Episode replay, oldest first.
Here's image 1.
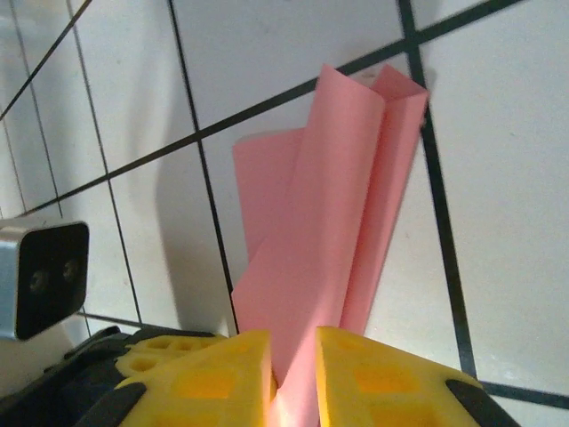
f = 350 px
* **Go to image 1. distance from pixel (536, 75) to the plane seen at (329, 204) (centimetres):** 6
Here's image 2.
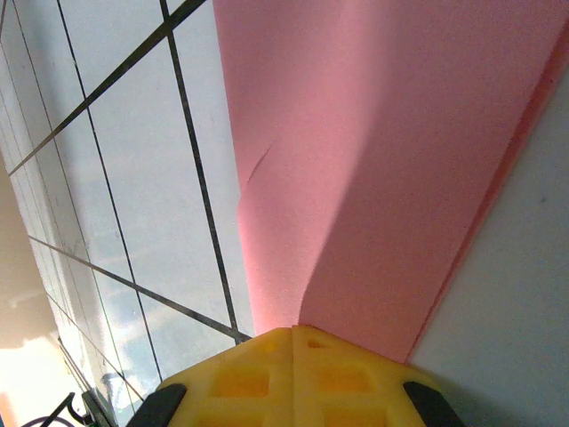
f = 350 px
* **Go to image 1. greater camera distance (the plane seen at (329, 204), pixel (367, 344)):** plane seen at (329, 204)
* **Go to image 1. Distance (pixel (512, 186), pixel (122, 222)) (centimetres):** 21
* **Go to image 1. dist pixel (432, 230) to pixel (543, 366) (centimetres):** 4
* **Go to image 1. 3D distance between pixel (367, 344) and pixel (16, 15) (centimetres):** 36
